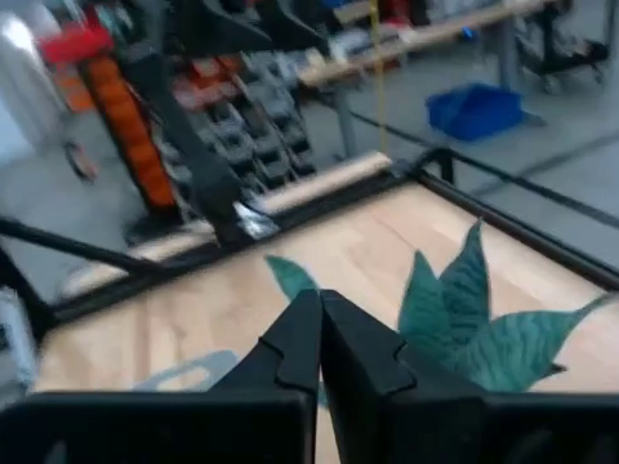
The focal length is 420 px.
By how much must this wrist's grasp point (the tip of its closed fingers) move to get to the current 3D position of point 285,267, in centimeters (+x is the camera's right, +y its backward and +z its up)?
(-1.8, -16.5, -0.4)

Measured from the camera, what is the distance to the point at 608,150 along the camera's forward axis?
2468mm

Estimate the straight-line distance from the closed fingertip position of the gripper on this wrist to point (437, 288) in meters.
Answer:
0.180

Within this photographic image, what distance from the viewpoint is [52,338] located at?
680mm

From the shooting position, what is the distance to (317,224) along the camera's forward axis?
0.788 m

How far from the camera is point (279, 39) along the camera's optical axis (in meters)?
0.441

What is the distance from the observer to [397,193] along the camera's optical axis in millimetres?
812

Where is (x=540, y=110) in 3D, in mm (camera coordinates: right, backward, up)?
(1640, -3099, 868)

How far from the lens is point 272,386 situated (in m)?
0.058

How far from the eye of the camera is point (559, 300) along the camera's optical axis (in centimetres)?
50.5

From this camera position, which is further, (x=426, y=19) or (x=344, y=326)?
(x=426, y=19)

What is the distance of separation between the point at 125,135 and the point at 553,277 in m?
2.521

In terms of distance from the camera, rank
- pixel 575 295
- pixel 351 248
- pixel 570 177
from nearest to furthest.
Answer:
pixel 575 295
pixel 351 248
pixel 570 177

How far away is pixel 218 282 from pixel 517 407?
2.268ft

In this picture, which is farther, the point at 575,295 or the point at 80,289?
the point at 80,289

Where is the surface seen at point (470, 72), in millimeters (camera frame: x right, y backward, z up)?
(1417, -3827, 1417)

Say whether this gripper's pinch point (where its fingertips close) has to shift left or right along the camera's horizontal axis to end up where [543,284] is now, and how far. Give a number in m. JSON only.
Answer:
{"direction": "right", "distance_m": 0.284}

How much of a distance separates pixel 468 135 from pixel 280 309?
2.706 meters

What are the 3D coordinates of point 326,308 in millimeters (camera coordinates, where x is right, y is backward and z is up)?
(4, -91, -17)

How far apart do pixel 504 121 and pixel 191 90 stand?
209.2 centimetres

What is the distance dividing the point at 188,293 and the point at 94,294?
189mm

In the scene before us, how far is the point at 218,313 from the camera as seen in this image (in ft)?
2.064

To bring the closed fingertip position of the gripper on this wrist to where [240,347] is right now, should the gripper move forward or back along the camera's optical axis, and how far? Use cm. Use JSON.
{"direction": "forward", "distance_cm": 44.7}

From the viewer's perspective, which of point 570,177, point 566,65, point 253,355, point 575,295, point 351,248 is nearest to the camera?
point 253,355

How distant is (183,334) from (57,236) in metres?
0.265

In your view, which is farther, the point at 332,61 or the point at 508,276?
the point at 332,61

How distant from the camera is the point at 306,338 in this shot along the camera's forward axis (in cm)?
7.5
